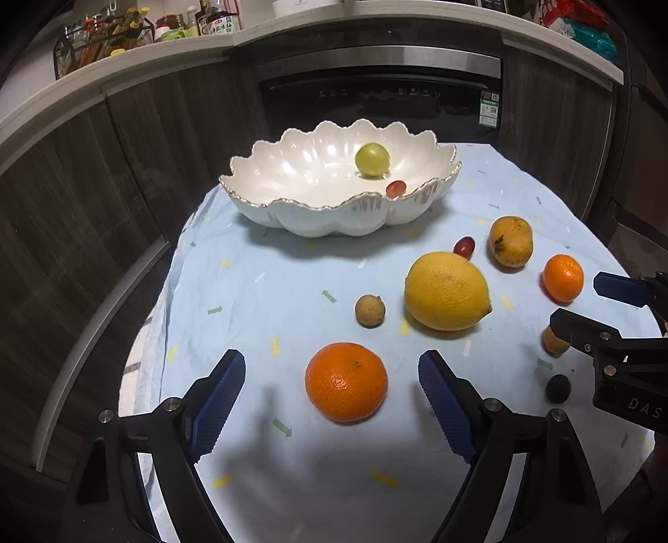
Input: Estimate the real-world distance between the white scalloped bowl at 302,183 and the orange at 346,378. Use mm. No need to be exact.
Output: 296 millimetres
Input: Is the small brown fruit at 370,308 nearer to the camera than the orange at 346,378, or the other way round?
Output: The orange
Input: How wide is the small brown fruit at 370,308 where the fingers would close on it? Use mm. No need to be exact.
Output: 21 millimetres
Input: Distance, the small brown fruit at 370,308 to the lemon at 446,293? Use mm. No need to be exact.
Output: 55 millimetres
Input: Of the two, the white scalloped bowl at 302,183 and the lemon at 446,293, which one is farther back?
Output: The white scalloped bowl
